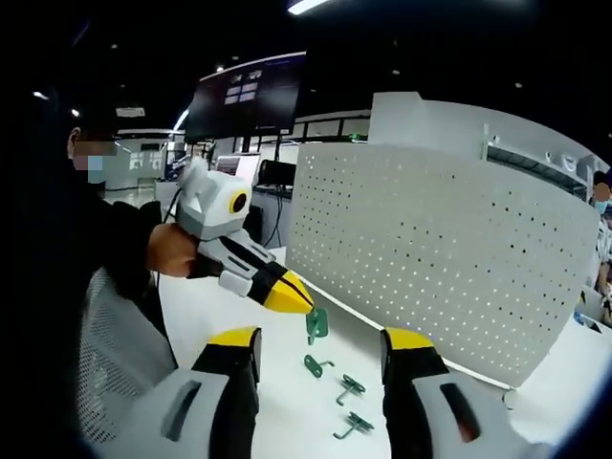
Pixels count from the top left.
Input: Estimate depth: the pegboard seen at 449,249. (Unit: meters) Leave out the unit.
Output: 0.281
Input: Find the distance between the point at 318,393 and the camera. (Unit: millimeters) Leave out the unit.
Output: 228
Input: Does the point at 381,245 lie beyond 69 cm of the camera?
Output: No.
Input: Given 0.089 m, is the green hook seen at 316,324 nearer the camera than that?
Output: No.
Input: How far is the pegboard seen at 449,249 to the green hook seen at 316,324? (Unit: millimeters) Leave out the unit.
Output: 245
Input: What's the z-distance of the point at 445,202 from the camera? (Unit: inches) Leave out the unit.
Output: 11.0
